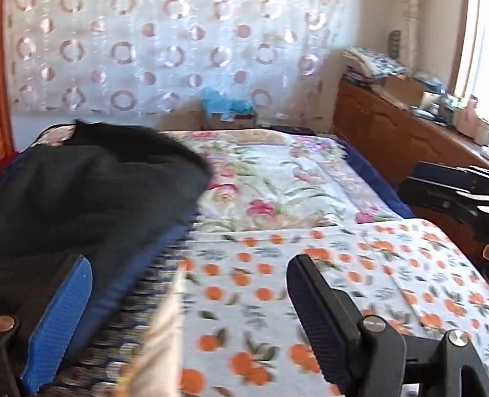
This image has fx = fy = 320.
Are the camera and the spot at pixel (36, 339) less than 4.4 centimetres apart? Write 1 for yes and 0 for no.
0
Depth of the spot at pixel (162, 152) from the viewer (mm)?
Around 298 millimetres.
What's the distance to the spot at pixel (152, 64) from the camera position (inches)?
Around 70.5 inches.
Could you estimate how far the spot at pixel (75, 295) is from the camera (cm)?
Around 9.0 centimetres.
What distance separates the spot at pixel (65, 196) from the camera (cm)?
Around 20.8 centimetres.
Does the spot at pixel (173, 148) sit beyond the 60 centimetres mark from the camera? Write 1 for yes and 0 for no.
0
